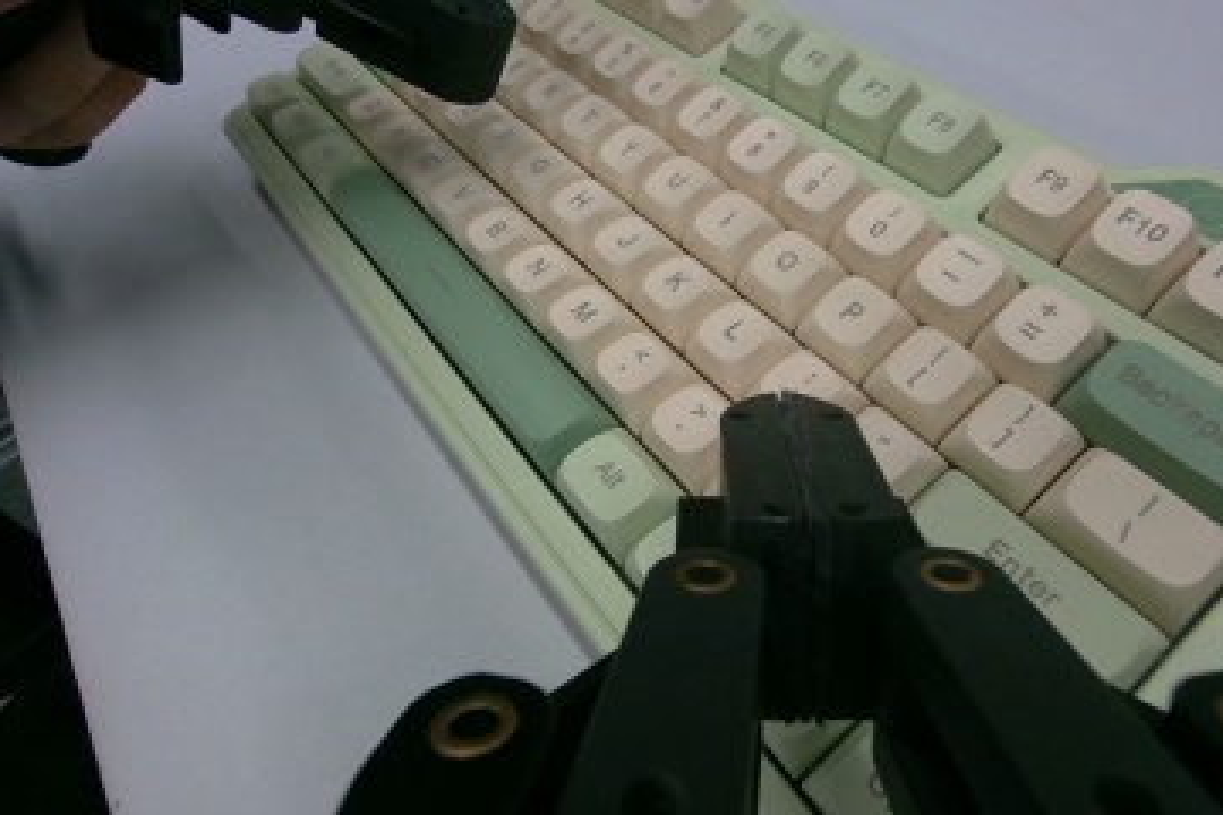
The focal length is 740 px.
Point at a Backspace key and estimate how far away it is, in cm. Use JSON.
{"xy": [1197, 422], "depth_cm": 11.7}
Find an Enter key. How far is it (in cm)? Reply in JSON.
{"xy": [1031, 565], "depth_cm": 11.4}
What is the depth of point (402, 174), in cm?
19.7
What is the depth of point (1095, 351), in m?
0.13
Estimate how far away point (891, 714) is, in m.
0.07
